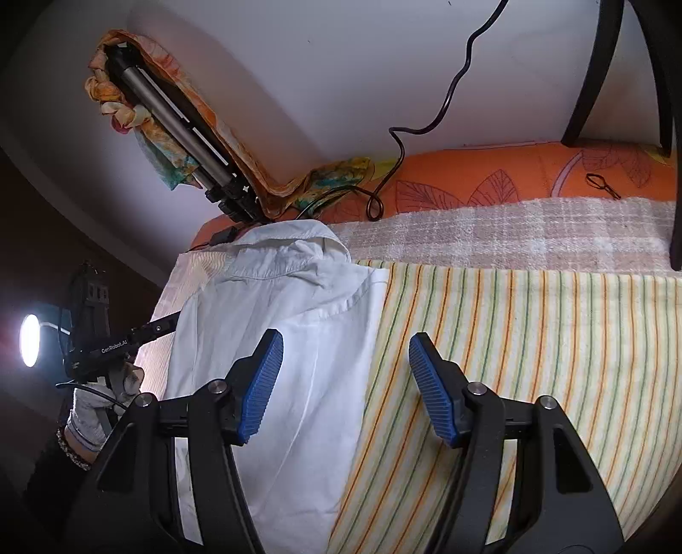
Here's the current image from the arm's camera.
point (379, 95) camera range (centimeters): 18
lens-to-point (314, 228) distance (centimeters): 21
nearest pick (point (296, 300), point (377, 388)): point (377, 388)
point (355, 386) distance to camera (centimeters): 13
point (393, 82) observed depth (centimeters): 16
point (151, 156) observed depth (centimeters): 22
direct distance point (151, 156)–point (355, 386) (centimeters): 31
